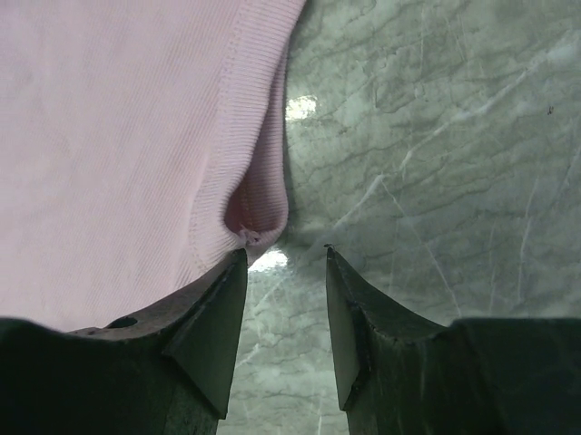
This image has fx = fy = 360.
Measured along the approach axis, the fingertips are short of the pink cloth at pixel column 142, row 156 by 5.1 centimeters.
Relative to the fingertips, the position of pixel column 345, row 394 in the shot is lower.
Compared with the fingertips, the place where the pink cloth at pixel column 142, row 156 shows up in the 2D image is higher.
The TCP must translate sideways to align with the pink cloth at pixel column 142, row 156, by 7.1 centimeters left.
